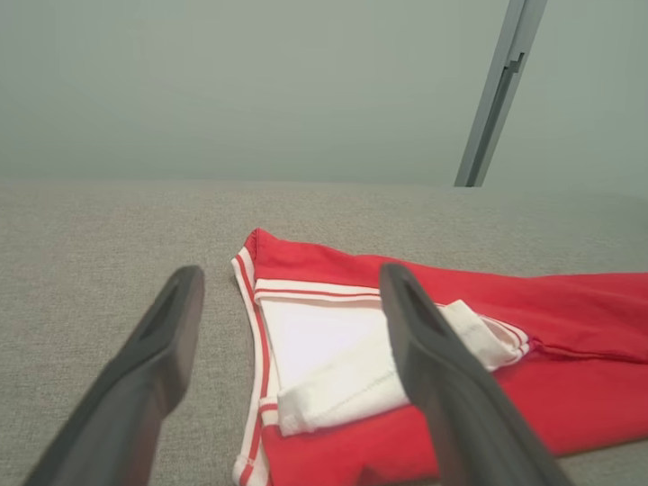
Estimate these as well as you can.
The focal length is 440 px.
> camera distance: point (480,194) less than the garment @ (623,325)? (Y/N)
N.
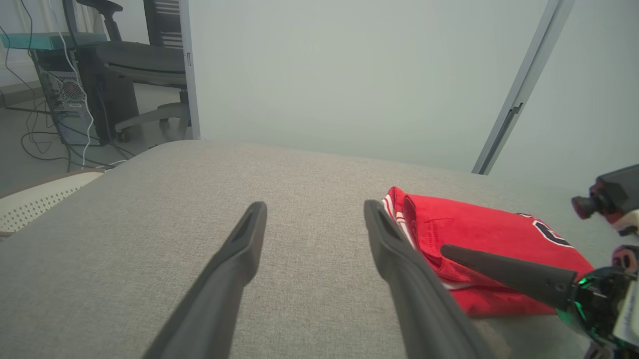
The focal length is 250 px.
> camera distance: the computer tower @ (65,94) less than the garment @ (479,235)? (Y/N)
N.
